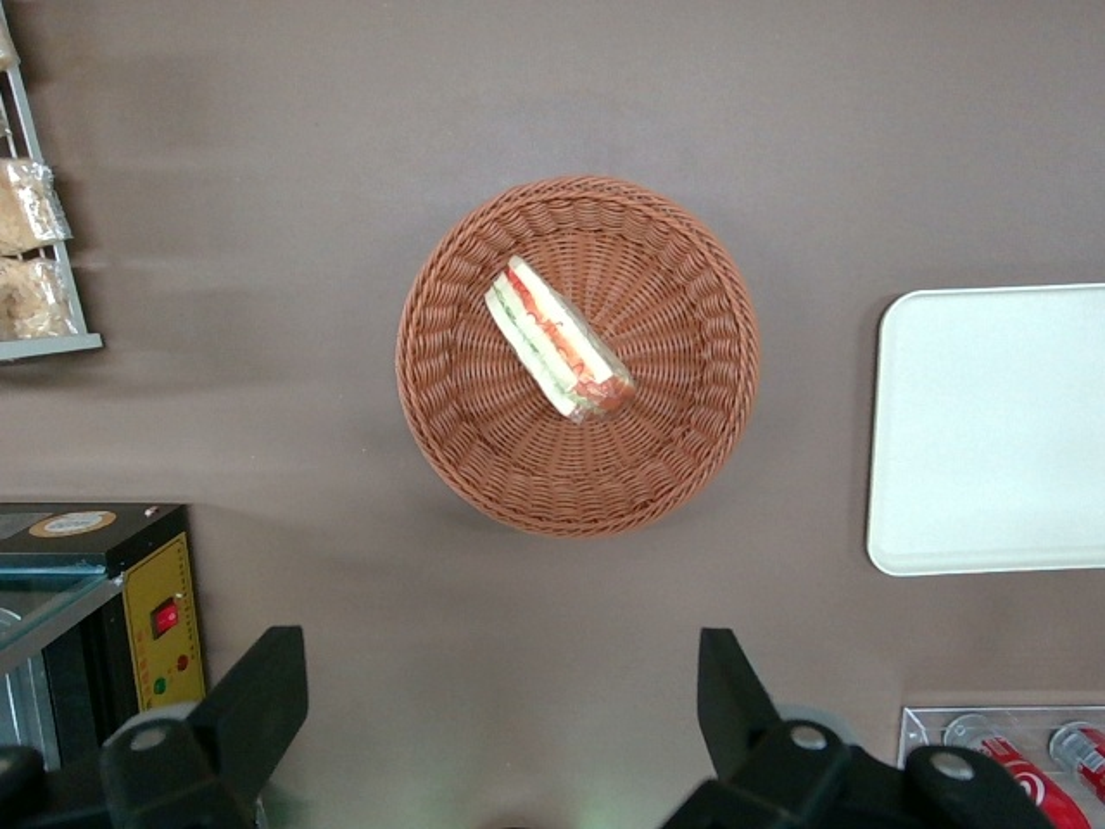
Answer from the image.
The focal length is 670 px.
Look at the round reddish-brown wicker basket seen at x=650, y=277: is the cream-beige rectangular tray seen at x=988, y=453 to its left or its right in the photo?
Right

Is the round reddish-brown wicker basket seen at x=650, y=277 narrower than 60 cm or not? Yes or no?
Yes

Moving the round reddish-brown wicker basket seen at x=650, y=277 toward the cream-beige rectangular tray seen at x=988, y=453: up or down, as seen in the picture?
Down

